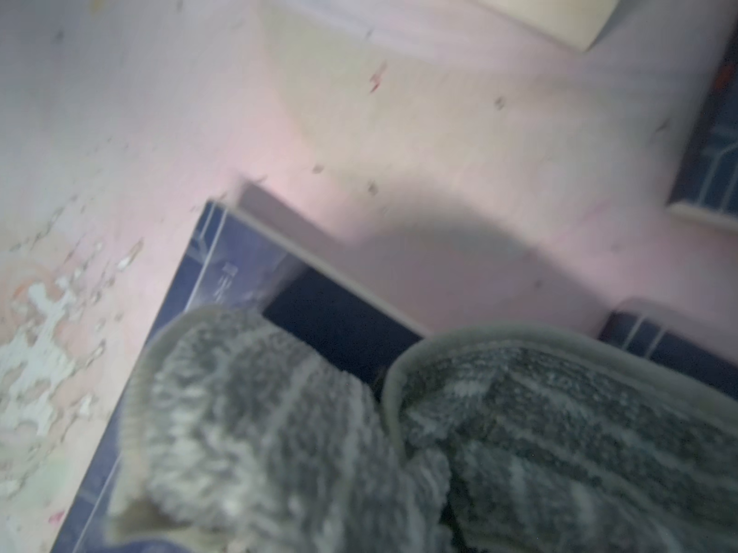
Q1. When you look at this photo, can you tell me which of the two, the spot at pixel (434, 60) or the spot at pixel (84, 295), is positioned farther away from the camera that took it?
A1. spot at pixel (84, 295)

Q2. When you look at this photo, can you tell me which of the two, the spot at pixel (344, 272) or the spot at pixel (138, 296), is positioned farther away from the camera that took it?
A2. spot at pixel (138, 296)

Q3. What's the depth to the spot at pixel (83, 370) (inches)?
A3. 5.6

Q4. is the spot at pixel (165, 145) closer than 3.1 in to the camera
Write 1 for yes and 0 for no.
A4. 0

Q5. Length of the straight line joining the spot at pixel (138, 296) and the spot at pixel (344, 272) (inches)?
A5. 3.5

